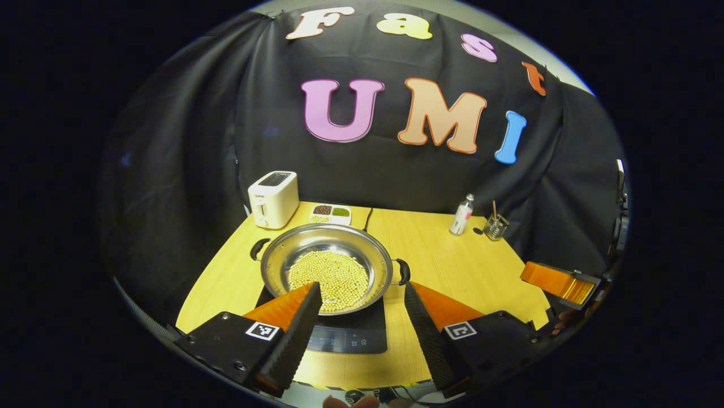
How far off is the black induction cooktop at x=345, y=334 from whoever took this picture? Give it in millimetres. 251mm.
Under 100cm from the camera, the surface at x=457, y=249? Yes
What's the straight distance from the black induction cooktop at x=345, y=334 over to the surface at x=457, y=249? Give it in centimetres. It comes to 51cm.
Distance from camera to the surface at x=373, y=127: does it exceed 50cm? Yes
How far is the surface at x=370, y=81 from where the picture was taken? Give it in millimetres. Close to 490mm.
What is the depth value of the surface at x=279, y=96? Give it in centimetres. The depth is 52cm.
